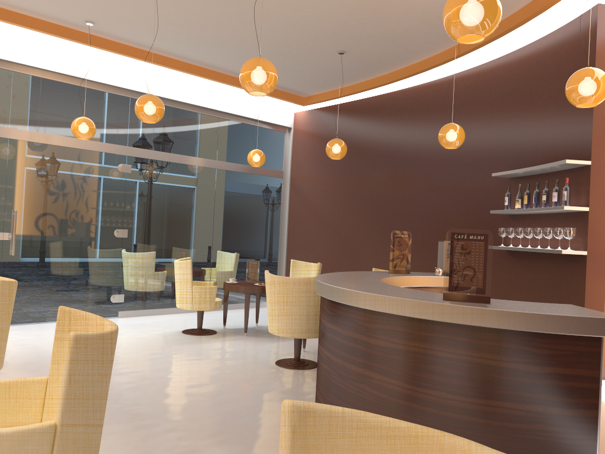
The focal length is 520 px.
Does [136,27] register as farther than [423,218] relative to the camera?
No

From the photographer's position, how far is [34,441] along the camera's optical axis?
1937mm

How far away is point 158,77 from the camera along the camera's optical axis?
830 cm

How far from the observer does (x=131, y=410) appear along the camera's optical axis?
4.07m

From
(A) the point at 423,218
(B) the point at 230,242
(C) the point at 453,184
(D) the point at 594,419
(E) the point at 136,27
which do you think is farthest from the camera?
(B) the point at 230,242

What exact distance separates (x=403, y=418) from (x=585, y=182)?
11.1 feet

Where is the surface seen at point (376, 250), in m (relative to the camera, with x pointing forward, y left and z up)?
(8.55, -1.21, -0.38)

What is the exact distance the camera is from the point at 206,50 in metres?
7.54

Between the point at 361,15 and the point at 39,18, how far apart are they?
4.08 metres

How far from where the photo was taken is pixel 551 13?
18.0ft

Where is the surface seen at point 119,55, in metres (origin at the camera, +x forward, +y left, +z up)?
(7.60, 2.66, 2.48)

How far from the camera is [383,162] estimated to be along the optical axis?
853 centimetres

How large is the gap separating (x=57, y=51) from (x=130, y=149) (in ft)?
5.46

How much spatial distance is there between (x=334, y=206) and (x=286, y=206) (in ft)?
4.18

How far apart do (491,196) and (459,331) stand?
4.20 m

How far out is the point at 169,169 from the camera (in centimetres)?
858

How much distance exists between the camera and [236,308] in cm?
955

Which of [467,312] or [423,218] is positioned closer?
[467,312]

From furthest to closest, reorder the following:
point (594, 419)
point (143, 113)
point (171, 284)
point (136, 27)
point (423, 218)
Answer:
1. point (171, 284)
2. point (423, 218)
3. point (136, 27)
4. point (143, 113)
5. point (594, 419)

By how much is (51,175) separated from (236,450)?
17.8ft

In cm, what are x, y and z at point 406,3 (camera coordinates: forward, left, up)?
(570, -113, 243)

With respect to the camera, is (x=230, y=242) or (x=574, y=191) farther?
(x=230, y=242)

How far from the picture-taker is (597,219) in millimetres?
5026
